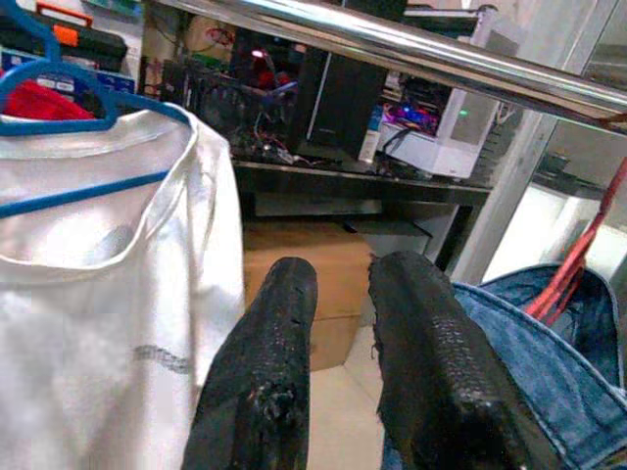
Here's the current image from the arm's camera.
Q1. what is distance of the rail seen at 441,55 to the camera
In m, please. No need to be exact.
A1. 0.20 m

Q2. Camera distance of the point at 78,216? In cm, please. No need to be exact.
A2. 29 cm

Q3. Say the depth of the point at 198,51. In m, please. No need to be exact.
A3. 1.14 m

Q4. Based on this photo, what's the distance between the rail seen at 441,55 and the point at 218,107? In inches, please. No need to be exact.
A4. 33 in

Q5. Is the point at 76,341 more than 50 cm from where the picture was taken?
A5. No

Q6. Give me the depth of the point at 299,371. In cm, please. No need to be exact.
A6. 6 cm

